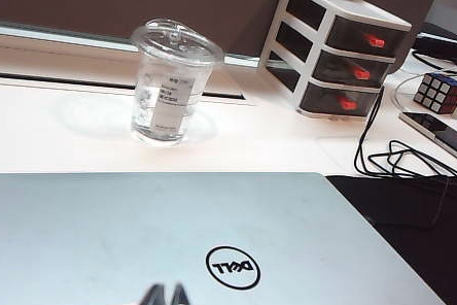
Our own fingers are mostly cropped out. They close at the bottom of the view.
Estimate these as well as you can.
Which side would I find the laptop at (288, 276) on relative to my fingers, left or right? -> Right.
how far do the fingers have to go forward to get to the cup -> 34.3 cm.
Robot, how far forward along the tool axis is the laptop from your fingertips? -> 17.5 cm.
